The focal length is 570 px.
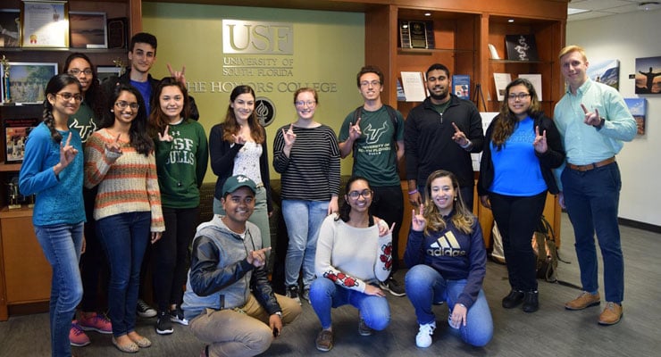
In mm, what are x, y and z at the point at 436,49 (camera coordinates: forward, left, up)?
(5129, -959, 1169)

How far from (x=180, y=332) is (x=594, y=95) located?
2943 millimetres

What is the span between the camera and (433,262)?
333 centimetres

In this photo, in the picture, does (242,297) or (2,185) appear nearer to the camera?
(242,297)

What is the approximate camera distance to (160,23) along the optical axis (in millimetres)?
4410

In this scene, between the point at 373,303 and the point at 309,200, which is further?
the point at 309,200

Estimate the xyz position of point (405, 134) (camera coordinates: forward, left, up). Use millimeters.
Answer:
(4129, -544, 322)

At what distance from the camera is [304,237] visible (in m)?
3.89

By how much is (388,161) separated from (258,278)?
1.45m

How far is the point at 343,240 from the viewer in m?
3.25

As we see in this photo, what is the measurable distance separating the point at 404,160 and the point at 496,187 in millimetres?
1348

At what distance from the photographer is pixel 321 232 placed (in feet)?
10.7

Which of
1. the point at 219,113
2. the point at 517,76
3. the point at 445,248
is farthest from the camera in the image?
the point at 517,76

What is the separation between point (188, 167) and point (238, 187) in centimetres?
74

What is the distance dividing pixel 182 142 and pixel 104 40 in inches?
49.2

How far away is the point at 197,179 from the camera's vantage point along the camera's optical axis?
3604 millimetres

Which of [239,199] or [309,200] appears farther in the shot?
[309,200]

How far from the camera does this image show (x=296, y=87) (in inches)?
193

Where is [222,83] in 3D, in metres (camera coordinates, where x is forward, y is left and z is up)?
(4.65, 0.88, 0.78)

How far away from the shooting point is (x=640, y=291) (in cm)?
418

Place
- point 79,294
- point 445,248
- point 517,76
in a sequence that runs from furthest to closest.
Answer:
1. point 517,76
2. point 445,248
3. point 79,294

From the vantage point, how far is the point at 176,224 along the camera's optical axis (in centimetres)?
343

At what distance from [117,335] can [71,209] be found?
0.86m
